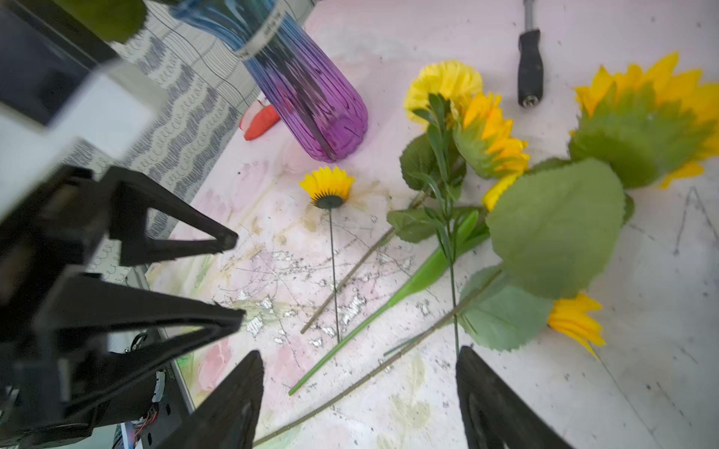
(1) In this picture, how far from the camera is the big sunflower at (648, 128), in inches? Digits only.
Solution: 6
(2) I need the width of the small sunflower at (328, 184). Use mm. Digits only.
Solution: 52
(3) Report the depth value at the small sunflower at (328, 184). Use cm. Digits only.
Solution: 30
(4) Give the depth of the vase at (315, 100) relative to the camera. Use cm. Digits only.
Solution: 29
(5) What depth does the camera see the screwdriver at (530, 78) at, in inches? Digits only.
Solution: 10
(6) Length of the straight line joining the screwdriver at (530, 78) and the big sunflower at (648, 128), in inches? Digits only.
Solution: 5
